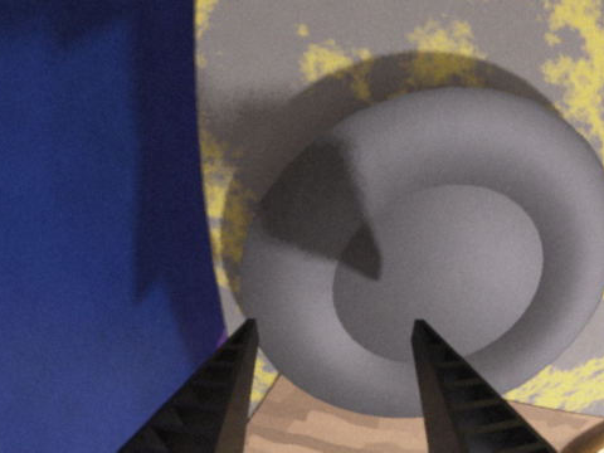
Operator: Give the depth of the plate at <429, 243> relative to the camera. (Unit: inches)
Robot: Around 5.7 inches.
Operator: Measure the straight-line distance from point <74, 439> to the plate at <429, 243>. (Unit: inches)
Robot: Around 17.0 inches.
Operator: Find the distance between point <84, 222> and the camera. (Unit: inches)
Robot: Around 14.1 inches.
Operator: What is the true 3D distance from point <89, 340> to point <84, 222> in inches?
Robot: Around 5.6 inches.
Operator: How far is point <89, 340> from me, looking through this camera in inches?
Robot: Around 14.1 inches.
